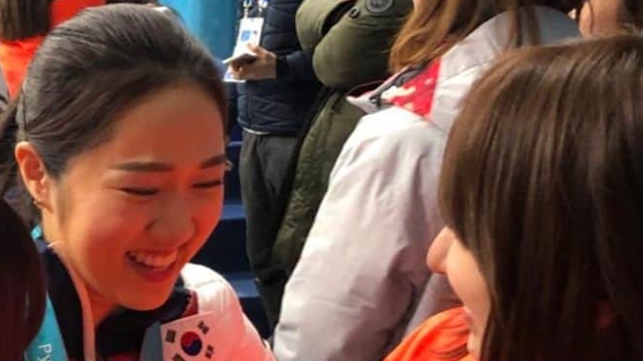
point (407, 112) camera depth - 6.2 feet
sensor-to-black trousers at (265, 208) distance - 11.4 feet
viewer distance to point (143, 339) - 5.2 feet
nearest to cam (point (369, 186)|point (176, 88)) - point (176, 88)
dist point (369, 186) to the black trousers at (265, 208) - 5.2 feet
